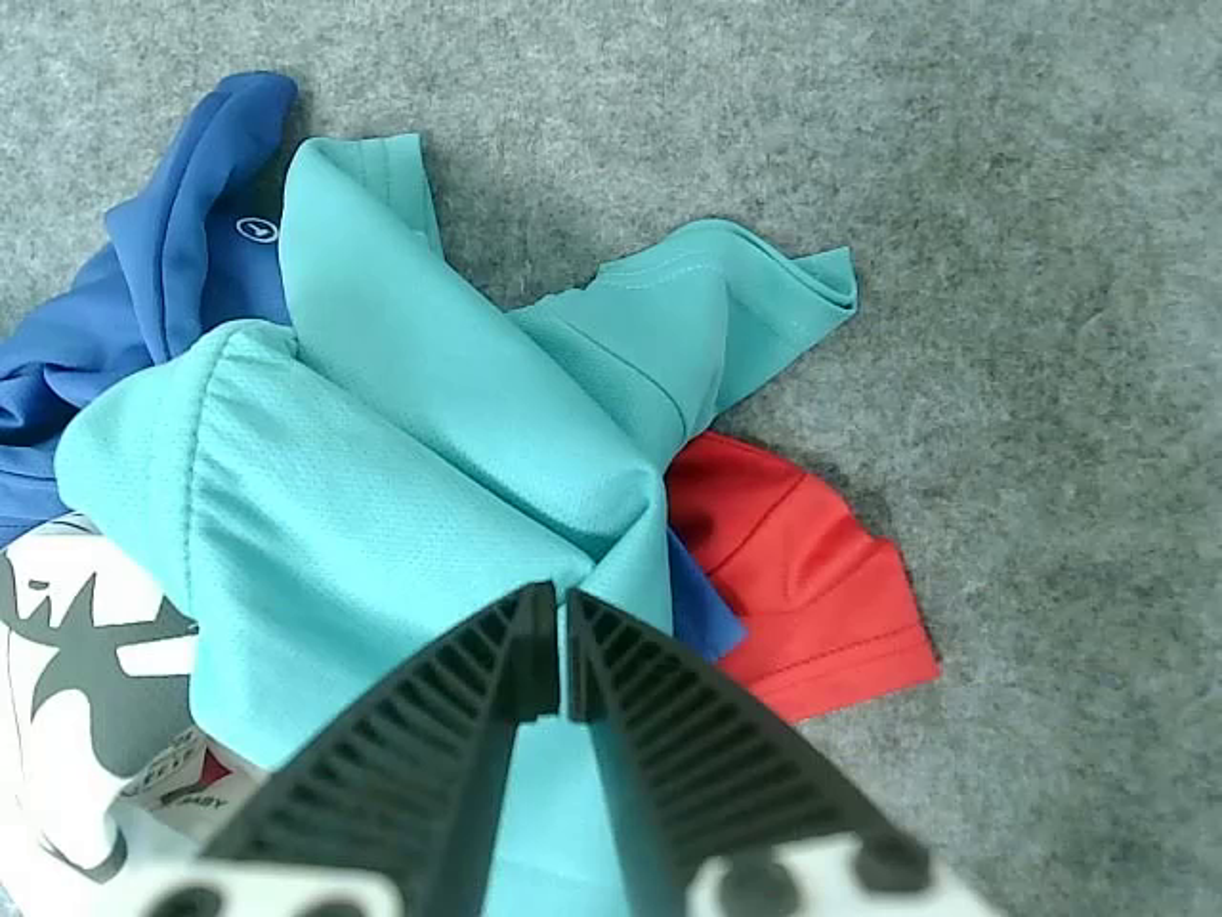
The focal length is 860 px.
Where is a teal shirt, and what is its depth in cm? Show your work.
Pixel: (333, 482)
Endpoints: (234, 323), (667, 574)
Size in pixels = sqrt((667 - 234)**2 + (574 - 323)**2) = 500 px
Actual size ~ 10.1 cm
Depth = focal length * actual size / size in pixels = 860 * 10.1 / 500 = 17.4 cm
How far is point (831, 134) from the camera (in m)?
0.26
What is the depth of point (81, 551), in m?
0.20
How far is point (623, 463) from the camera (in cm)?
17.7
